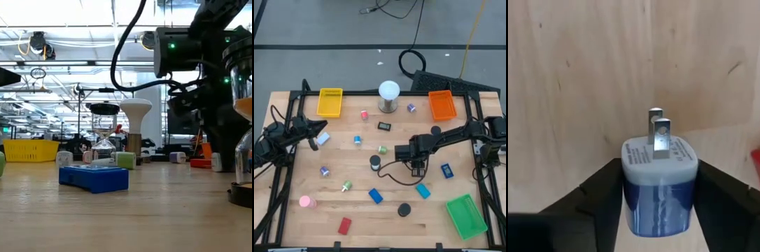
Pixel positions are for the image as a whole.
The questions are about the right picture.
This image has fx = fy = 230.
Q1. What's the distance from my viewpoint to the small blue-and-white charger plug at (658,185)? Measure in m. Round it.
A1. 0.09

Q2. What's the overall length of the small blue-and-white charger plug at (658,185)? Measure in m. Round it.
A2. 0.05

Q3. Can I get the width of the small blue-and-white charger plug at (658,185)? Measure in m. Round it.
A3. 0.03

